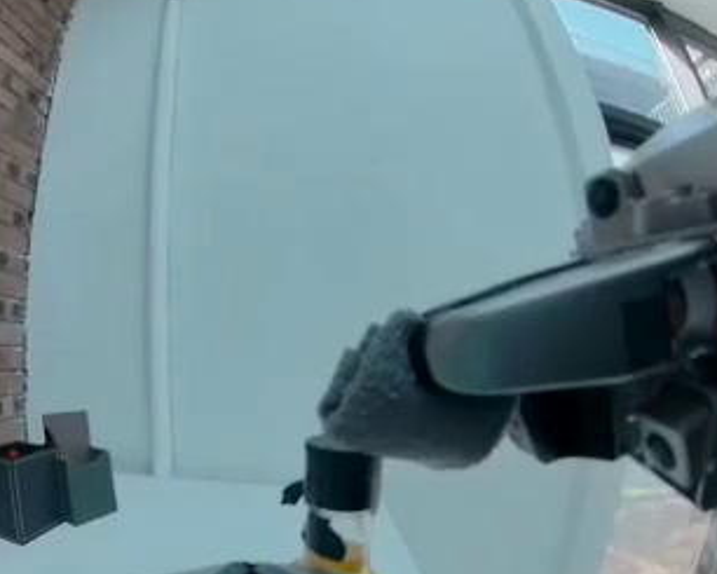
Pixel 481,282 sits 71 cm from the camera.
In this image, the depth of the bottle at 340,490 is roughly 12 cm.
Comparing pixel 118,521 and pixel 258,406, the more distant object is pixel 258,406.
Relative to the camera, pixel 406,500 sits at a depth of 61 cm.
